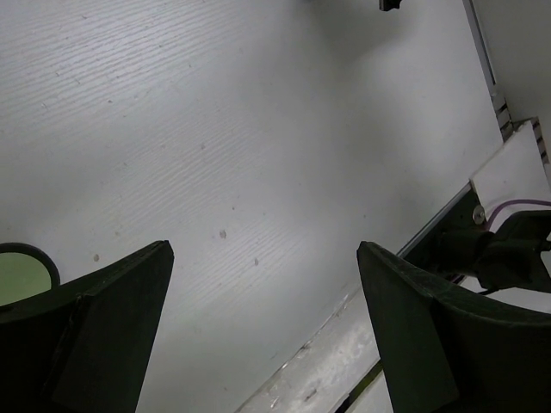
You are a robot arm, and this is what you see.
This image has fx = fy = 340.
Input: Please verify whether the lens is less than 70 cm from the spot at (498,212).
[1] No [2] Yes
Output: 2
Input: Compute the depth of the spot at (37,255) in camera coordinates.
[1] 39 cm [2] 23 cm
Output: 2
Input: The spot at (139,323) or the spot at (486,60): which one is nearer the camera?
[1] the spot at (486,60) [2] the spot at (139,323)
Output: 2
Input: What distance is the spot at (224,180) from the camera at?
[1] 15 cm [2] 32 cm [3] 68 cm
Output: 2
